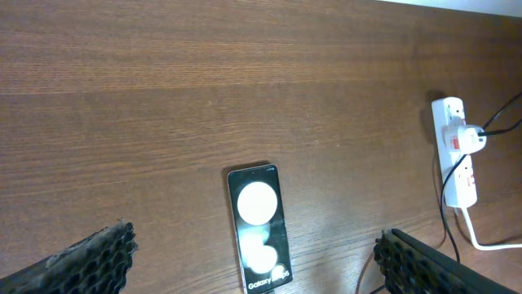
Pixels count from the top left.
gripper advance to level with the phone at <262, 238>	0.192 meters
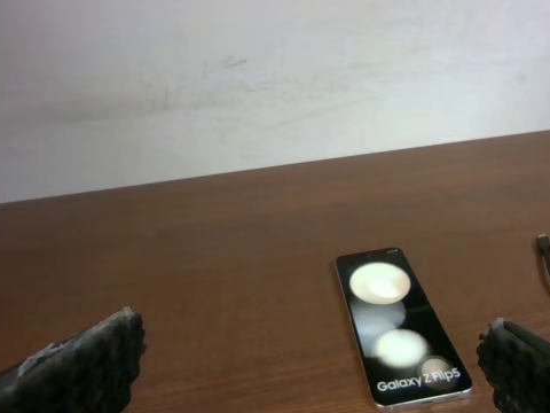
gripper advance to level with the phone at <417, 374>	0.114 meters
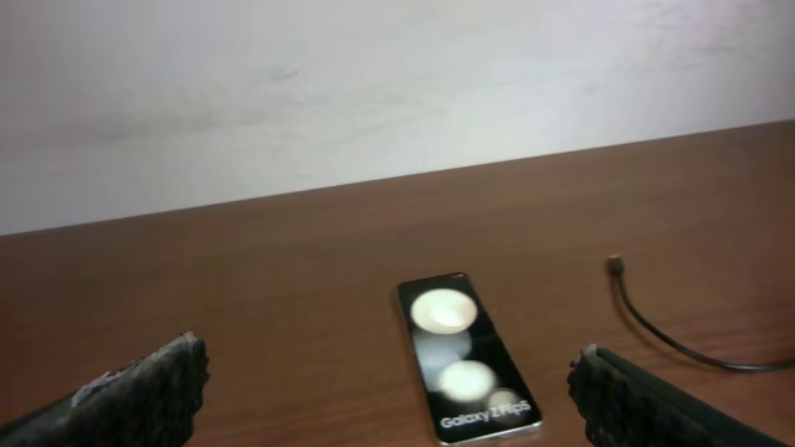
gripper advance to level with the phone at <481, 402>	0.120 meters
